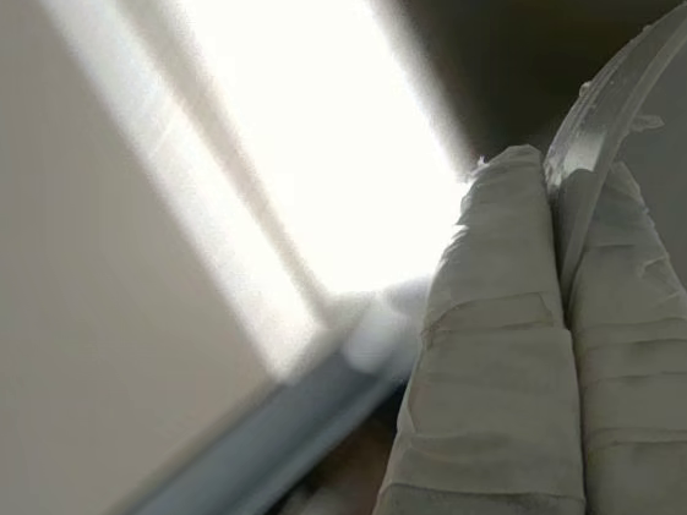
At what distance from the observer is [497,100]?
1.164 feet

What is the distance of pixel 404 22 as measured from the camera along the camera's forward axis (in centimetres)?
32.9

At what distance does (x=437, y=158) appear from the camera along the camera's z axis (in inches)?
13.45

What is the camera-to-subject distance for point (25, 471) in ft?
1.49

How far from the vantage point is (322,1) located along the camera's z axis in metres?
0.31

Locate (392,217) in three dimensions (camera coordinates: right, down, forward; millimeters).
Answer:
(22, -18, 344)

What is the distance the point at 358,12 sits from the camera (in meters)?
0.32

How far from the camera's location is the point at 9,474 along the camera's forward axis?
1.464ft

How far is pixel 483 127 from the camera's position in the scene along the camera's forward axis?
35.2cm

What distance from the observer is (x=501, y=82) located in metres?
0.36
